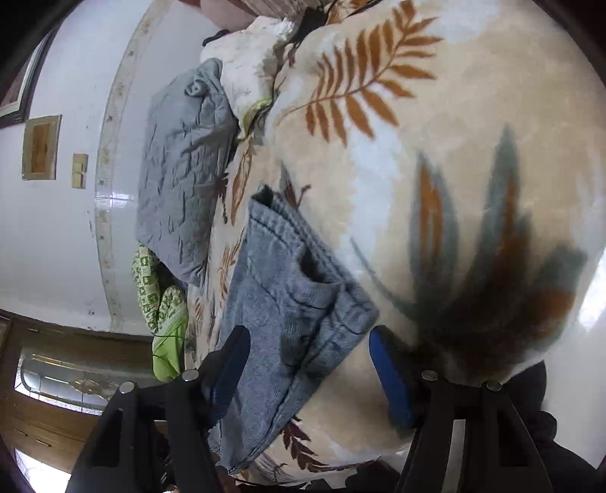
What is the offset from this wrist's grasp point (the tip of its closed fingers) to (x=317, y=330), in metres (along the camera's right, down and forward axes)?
(0.006, 0.002, 0.010)

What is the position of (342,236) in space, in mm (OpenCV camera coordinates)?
(22, -19, 141)

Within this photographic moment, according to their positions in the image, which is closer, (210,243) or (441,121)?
(441,121)

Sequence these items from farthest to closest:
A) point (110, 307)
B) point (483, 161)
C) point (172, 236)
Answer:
point (110, 307)
point (172, 236)
point (483, 161)

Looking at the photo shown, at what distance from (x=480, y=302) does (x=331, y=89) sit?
19.2 centimetres

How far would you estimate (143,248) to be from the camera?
0.761 metres

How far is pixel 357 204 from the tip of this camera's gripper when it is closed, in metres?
0.079

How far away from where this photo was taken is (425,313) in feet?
0.312

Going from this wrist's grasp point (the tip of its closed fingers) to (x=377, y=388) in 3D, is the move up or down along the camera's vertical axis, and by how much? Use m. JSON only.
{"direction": "down", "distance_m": 0.031}

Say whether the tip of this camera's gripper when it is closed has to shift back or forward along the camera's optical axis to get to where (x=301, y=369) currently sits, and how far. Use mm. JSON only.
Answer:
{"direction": "forward", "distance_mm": 24}

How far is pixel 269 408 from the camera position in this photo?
18.8cm

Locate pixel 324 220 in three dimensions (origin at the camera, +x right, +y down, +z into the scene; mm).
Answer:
(12, -32, 156)

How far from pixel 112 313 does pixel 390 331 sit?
1.711 metres

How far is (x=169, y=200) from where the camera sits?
528mm

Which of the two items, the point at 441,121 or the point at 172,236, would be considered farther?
the point at 172,236

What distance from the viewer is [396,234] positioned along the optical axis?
11.0 cm

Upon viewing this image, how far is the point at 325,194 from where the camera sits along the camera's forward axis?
0.158 m

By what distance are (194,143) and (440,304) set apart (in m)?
0.543

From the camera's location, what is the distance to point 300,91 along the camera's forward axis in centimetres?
20.4

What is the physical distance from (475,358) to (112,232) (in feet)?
4.382

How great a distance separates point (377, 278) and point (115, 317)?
5.687ft

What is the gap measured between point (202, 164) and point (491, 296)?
57.0 centimetres

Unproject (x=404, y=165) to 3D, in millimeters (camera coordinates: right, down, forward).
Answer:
(51, -53, 106)

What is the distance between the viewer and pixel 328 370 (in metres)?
0.141

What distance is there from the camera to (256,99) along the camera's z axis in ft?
1.000

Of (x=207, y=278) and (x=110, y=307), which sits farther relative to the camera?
(x=110, y=307)

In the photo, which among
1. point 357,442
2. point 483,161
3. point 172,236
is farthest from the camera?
point 172,236
